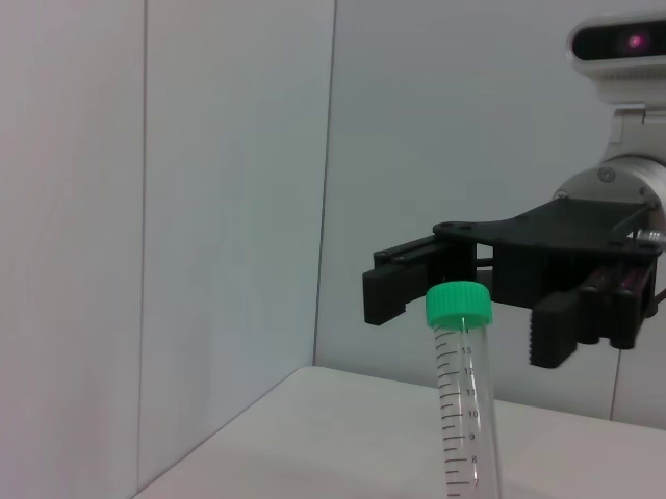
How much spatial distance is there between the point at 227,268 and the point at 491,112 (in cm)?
38.6

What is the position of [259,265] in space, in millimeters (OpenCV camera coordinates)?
(-75, 15, 707)

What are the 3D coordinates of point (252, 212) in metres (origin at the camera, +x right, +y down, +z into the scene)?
(-0.079, -0.043, 0.675)

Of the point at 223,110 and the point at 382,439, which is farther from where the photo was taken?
the point at 382,439

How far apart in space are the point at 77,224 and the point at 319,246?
1.542 feet

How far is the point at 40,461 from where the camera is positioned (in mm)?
431

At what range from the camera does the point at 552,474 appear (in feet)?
2.066

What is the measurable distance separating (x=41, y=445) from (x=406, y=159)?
0.555m

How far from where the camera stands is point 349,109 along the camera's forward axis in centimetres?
84.1

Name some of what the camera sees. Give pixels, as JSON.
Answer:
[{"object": "test tube", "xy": [467, 417]}]

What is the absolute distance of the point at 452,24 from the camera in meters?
0.787

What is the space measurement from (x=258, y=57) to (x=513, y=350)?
0.487 metres

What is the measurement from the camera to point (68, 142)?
1.372 feet

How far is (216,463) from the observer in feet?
1.978

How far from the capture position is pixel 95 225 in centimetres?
45.2

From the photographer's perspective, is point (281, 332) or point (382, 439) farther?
point (281, 332)

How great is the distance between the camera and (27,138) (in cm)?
38.7

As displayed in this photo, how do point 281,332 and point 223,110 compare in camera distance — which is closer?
point 223,110
